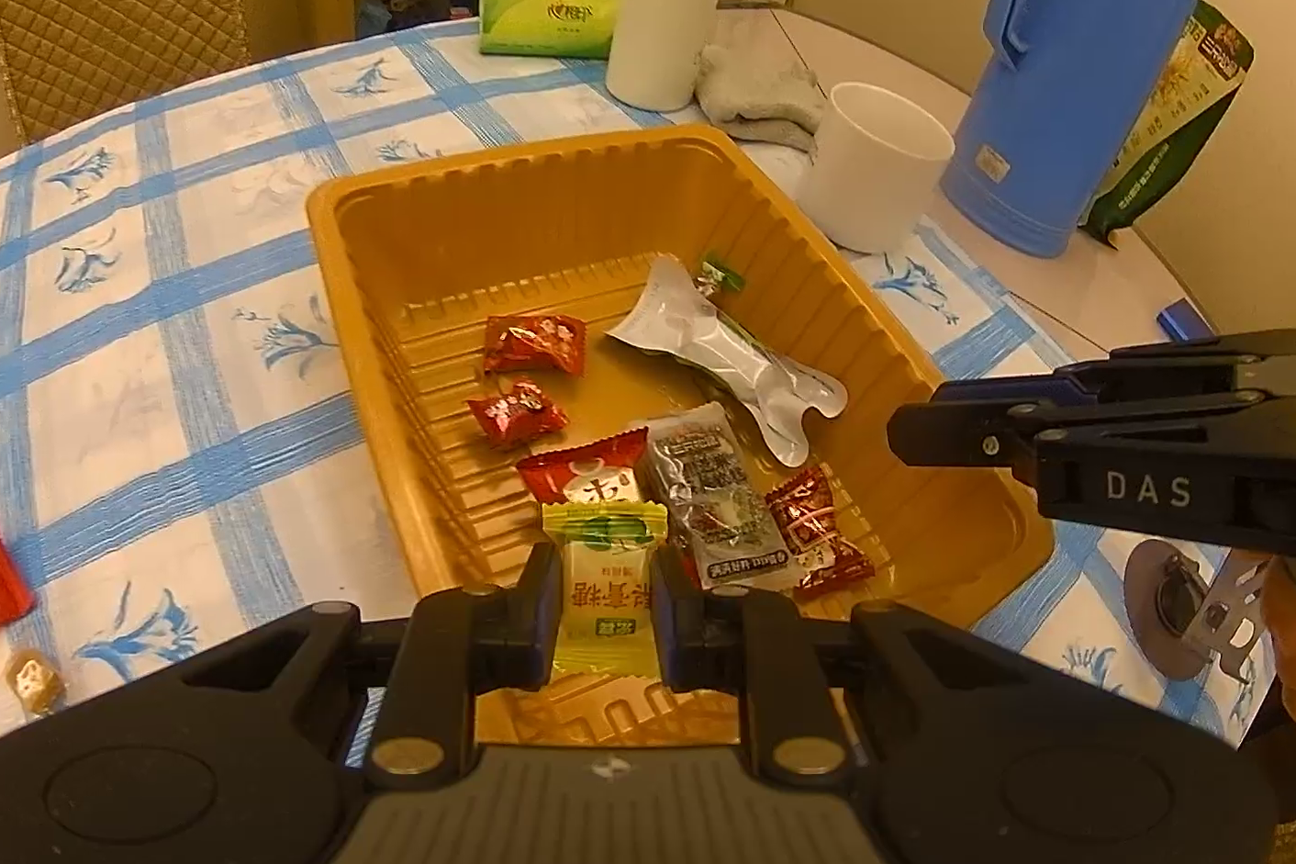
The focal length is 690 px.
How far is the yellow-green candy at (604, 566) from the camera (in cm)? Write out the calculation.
Physical size: about 3.9 cm
Edges: (604, 500), (604, 674)
Size in the image = 674 - 500 = 174 px
Depth = focal length * physical size / size in the image = 690 * 3.9 / 174 = 15.5 cm
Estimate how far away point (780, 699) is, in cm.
6.9
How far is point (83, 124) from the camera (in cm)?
39.5
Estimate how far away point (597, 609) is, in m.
0.142
